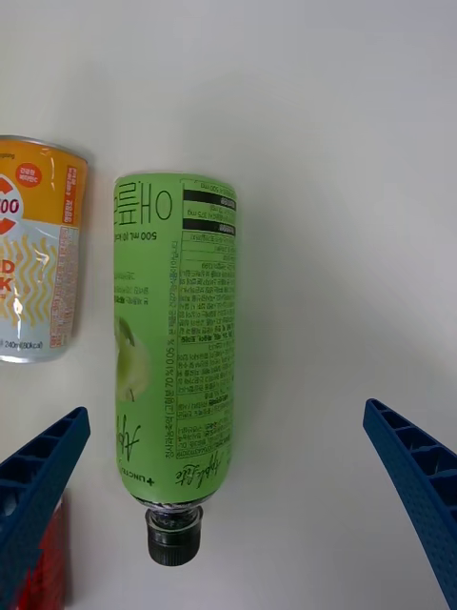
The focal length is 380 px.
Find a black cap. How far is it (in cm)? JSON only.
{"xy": [167, 538], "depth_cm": 19.8}
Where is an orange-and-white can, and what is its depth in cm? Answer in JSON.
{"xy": [40, 195], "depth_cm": 21.4}
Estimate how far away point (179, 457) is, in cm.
17.7
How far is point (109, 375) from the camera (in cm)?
26.0
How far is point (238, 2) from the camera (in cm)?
21.3
